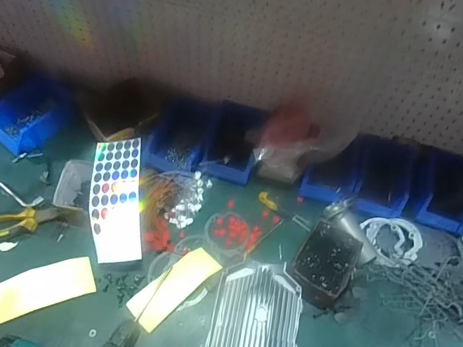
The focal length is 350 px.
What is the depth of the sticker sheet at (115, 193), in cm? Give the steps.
Opposite edges: (114, 141), (115, 263)
Real span ≈ 24.3 cm
Apparent span = sqrt((115 - 114)^2 + (263 - 141)^2) = 122 px
Distance = focal length * real span / apparent span = 350 * 24.3 / 122 = 69.7 cm
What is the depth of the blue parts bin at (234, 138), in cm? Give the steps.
Opposite edges: (244, 105), (222, 180)
Real span ≈ 18.5 cm
Apparent span = sqrt((244 - 222)^2 + (180 - 105)^2) = 78 px
Distance = focal length * real span / apparent span = 350 * 18.5 / 78 = 83.0 cm
